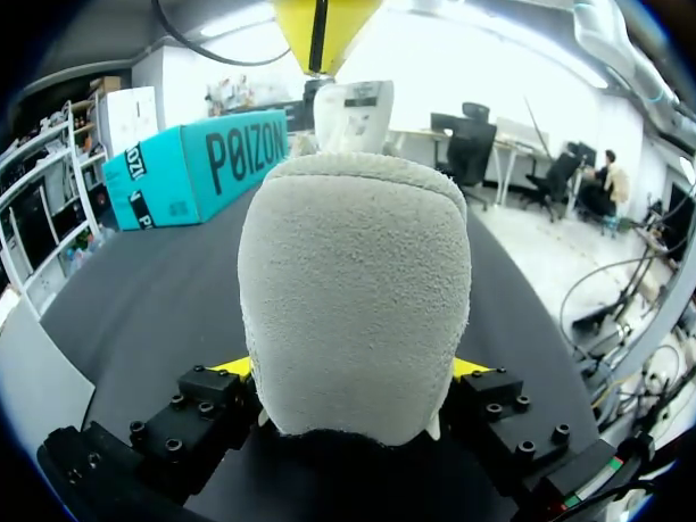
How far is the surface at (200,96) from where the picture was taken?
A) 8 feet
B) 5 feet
A

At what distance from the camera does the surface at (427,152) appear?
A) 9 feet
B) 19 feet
A

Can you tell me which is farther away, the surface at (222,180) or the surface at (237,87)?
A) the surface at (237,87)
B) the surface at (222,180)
A

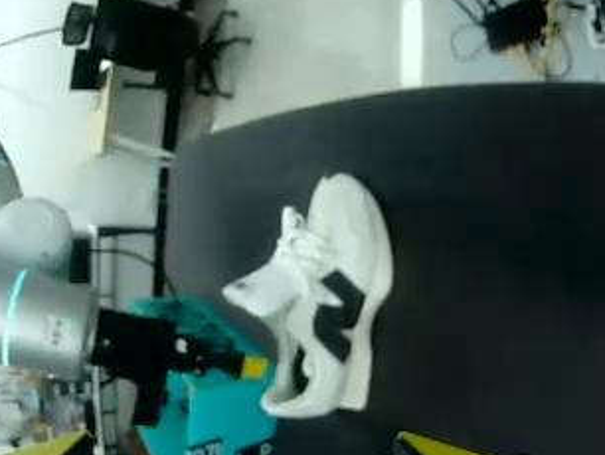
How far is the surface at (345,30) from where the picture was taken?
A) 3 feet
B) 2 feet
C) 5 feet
C

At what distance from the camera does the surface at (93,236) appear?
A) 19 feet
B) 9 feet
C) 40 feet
B

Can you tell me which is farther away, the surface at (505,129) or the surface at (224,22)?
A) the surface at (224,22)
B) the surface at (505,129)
A

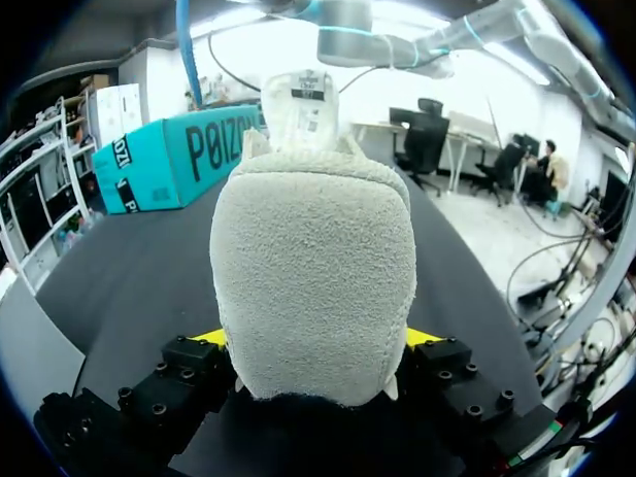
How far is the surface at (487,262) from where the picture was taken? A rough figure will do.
4 feet

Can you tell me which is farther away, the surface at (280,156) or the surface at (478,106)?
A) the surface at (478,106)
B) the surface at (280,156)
A

